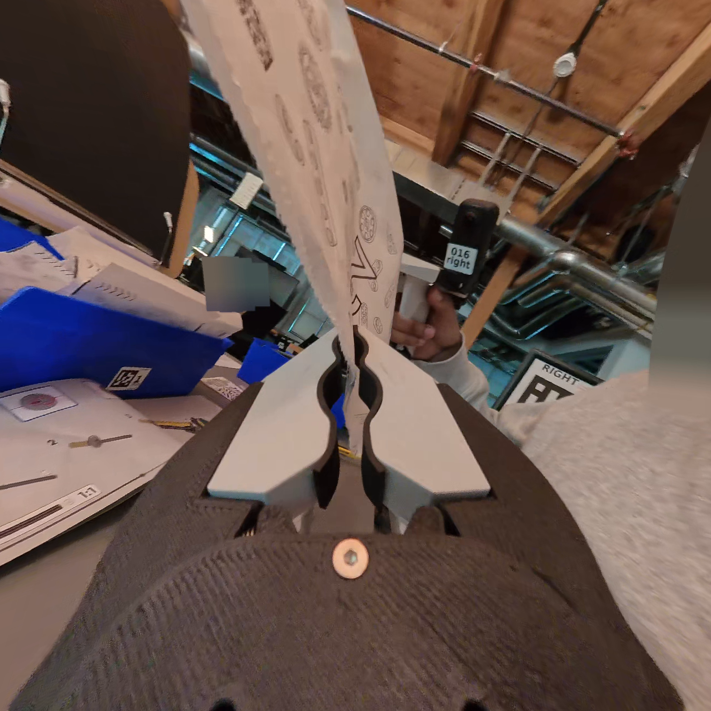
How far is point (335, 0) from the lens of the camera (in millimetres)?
105

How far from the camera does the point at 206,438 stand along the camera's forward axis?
0.251ft

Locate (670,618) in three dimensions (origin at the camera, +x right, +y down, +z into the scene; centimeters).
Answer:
(18.2, 15.2, 17.2)

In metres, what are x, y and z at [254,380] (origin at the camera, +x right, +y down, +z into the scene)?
(-0.244, 0.059, 0.719)

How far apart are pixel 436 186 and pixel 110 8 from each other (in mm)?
2781

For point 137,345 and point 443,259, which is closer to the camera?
point 137,345

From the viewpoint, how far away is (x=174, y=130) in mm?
509

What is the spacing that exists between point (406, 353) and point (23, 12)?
0.532 metres

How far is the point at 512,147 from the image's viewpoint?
285.2 cm

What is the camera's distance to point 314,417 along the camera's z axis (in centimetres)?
8.3

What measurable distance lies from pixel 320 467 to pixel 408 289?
9.67 inches

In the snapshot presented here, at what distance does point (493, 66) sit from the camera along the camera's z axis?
91.96 inches

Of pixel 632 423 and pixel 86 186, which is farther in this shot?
pixel 86 186

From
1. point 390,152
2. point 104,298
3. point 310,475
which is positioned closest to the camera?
point 310,475

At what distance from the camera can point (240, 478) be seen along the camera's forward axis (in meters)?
0.067

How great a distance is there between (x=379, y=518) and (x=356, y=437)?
14.41 inches

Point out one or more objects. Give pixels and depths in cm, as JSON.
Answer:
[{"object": "white printed paper bag", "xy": [319, 162], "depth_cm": 8.8}]

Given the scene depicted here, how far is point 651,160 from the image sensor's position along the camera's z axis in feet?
7.527
